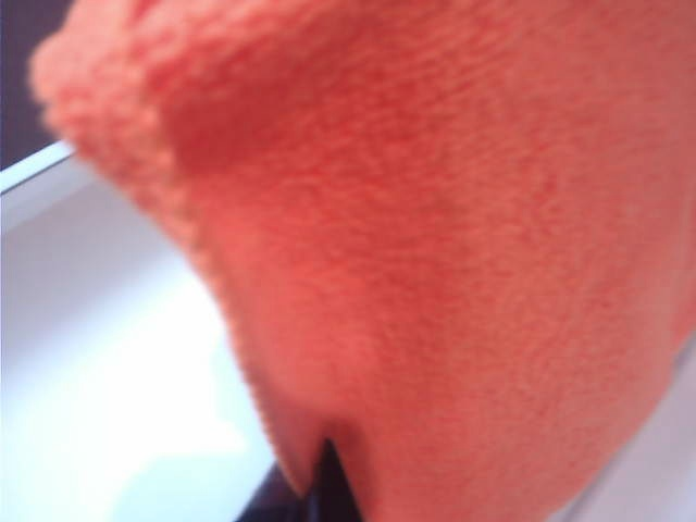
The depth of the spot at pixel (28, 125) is 11.9 inches.
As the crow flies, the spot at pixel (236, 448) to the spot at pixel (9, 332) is 5.7 inches.
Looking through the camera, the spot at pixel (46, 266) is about 11.5 inches away.
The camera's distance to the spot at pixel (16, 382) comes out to 9.9 inches.
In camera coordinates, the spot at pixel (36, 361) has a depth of 10.1 inches.
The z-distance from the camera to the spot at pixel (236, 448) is 9.1 inches.
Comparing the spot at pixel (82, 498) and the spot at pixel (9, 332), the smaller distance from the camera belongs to the spot at pixel (82, 498).
